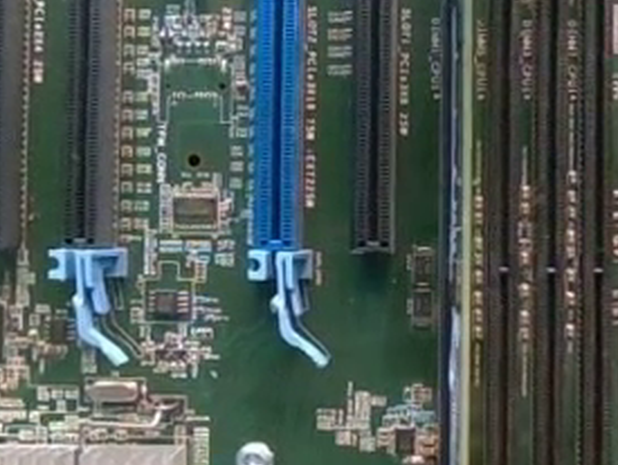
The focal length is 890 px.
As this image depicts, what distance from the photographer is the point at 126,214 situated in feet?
0.67

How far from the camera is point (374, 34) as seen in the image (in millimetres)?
192

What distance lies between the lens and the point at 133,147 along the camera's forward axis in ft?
0.67

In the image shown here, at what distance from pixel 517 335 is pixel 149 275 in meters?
0.08

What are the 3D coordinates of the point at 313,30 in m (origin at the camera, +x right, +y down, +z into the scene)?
(0.001, -0.045, 0.199)

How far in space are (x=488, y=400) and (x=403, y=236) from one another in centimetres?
4.0

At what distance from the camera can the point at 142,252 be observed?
0.20 meters

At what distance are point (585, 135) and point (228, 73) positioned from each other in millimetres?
80

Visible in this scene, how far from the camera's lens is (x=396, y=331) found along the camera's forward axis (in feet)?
0.64

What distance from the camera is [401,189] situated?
0.642 ft

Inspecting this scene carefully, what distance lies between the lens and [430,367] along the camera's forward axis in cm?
19.4

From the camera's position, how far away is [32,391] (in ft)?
0.67

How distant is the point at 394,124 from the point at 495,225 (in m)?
0.03

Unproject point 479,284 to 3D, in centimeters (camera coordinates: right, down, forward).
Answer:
(3.7, 1.1, 19.0)

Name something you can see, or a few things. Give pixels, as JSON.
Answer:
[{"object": "ram", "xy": [455, 241]}]
